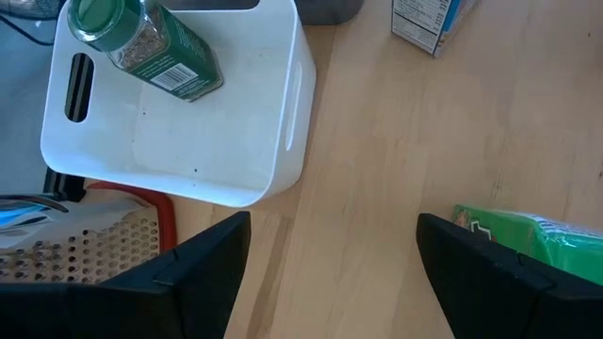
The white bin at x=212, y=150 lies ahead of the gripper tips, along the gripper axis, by 17.3 centimeters.
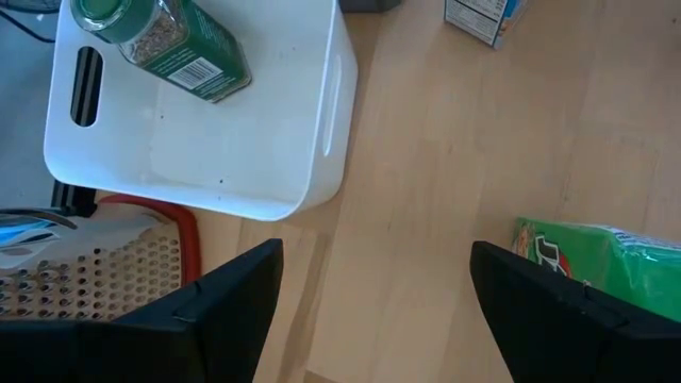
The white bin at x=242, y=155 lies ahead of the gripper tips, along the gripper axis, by 17.4 centimeters.
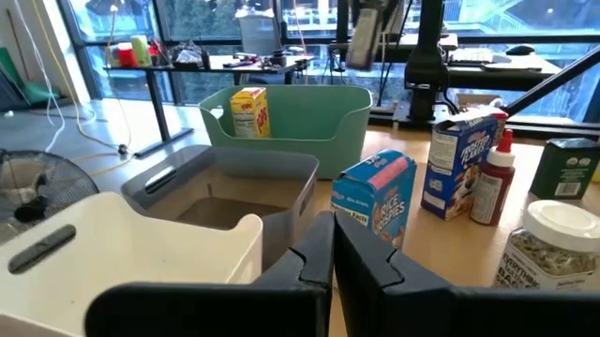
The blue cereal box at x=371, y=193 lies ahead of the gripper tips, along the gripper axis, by 11.0 centimeters.
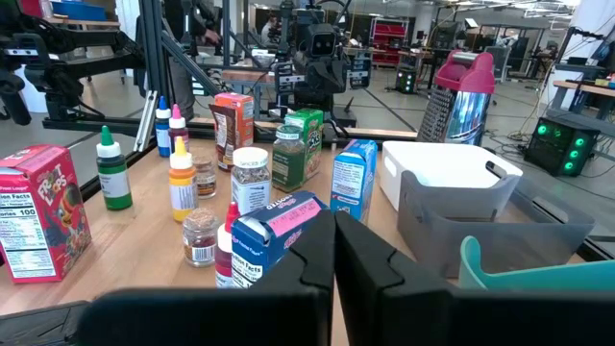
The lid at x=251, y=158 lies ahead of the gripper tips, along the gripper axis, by 27.3 centimeters.
